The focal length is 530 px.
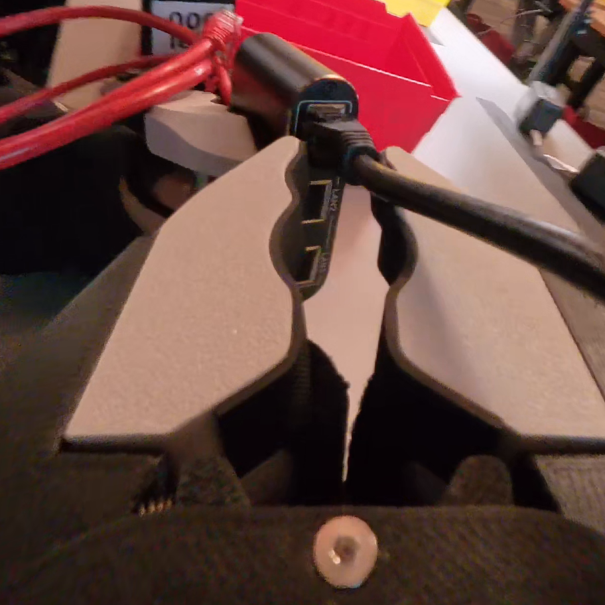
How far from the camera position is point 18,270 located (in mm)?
330

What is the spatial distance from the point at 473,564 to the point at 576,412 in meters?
0.025

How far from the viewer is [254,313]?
0.272 ft

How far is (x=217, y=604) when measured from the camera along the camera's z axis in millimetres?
54

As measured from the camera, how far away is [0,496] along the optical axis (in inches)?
2.63

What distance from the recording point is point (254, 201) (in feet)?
0.339

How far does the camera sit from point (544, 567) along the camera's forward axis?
5.4cm

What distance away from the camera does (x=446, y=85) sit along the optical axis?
1.613 ft

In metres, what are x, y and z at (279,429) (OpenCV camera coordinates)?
(-0.002, 0.016, 0.080)

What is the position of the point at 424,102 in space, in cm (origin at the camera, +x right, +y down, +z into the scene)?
(11.9, -19.4, 47.2)

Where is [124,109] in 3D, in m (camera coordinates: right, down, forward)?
(-0.056, -0.063, 0.165)

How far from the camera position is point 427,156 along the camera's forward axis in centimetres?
58.9

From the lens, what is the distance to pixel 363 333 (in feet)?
1.275
